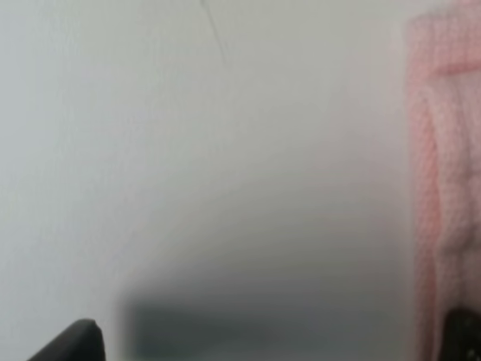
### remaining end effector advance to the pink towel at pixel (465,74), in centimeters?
Approximately 0.6 cm.

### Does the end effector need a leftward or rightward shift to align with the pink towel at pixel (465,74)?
Going by the photo, right.

